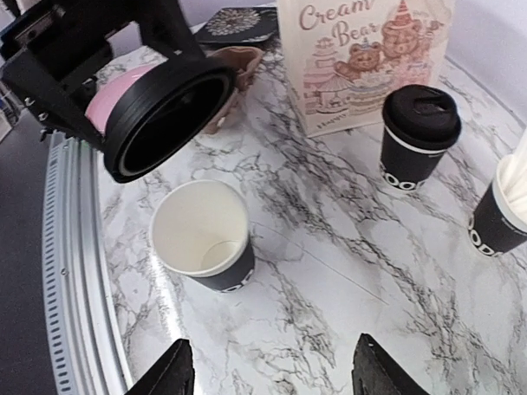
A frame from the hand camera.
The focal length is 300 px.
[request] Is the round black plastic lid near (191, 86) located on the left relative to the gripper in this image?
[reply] Yes
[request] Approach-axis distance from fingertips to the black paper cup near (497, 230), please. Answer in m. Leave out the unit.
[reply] 0.144
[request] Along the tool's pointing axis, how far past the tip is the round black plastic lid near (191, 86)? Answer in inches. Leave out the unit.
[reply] 2.5
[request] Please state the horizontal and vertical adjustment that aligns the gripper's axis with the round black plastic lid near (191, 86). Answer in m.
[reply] left 0.033, then up 0.081
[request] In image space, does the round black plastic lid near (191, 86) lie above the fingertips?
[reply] Yes
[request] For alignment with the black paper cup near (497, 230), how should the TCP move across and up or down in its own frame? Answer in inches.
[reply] right 9.1, then down 1.7
